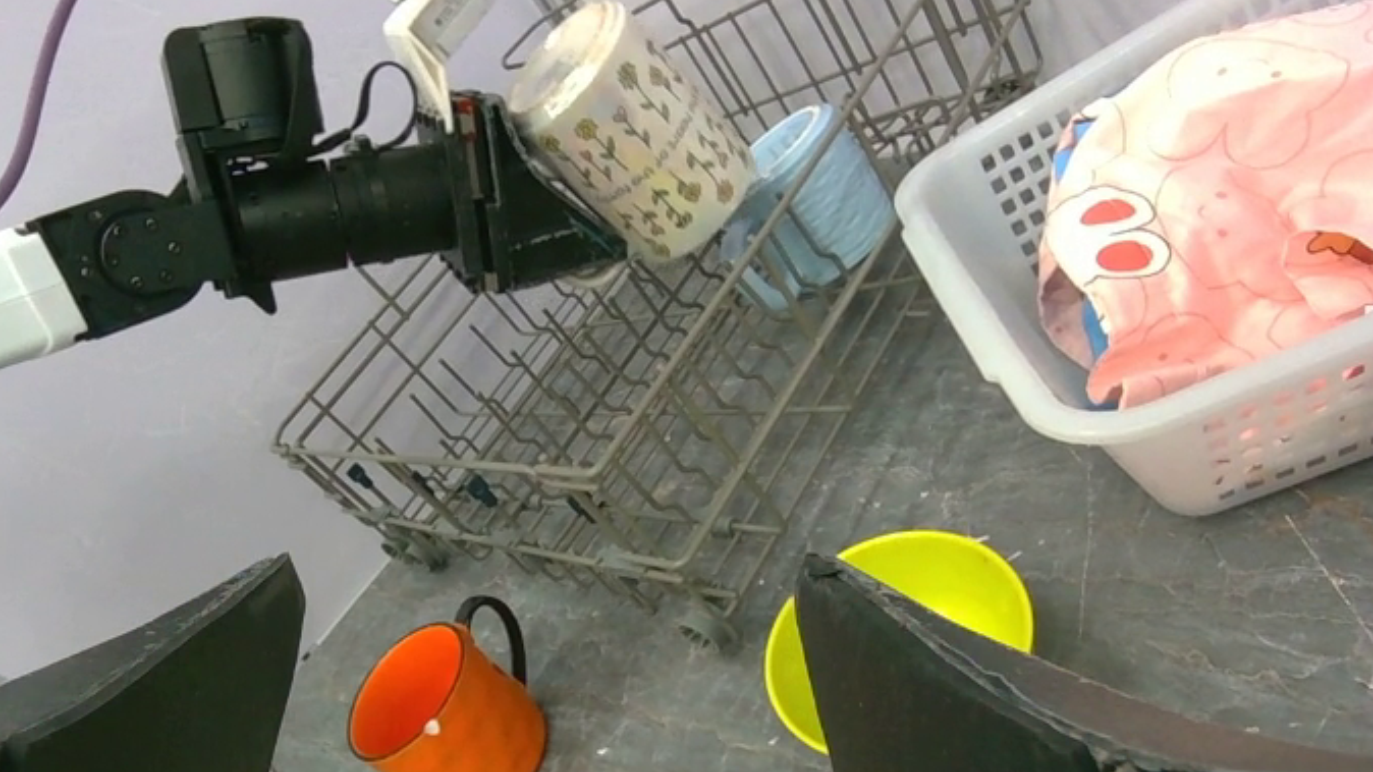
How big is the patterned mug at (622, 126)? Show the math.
Physical size ≈ 13.6 cm
Edge pixels: (544, 41), (717, 231)
Size in the image = √((717 - 544)² + (231 - 41)²) = 257 px
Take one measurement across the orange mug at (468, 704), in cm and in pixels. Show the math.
Physical size ≈ 11.1 cm
Edge pixels: (387, 652), (543, 752)
Size in the image = √((543 - 387)² + (752 - 652)²) = 185 px
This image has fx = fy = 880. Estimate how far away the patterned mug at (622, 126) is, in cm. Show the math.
Distance = focal length · physical size / size in the image = 880 · 13.6 / 257 = 46.6 cm
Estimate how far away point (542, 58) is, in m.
0.465
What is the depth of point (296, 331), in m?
0.815
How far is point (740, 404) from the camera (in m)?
0.631
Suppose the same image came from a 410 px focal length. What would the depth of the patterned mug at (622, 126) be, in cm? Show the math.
Distance = focal length · physical size / size in the image = 410 · 13.6 / 257 = 21.7 cm
